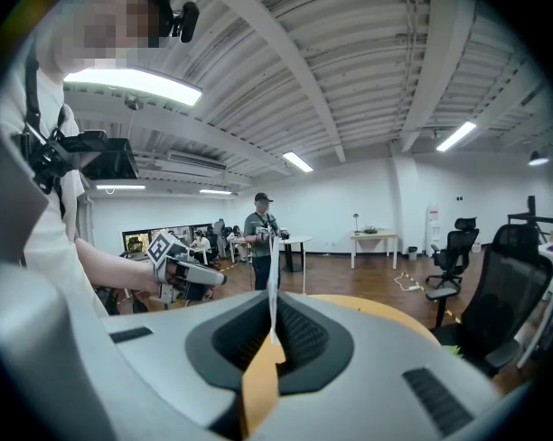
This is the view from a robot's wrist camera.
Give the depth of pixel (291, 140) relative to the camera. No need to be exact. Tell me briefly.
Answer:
Roughly 2.8 metres.
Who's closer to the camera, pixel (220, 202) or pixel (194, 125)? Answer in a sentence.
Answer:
The nearer one is pixel (194, 125).
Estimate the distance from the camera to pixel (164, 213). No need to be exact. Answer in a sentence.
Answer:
I'd estimate 4.1 metres.
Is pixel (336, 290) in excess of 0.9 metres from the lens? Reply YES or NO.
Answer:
YES
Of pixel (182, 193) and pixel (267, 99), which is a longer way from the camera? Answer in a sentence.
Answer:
Pixel (182, 193) is the more distant one.
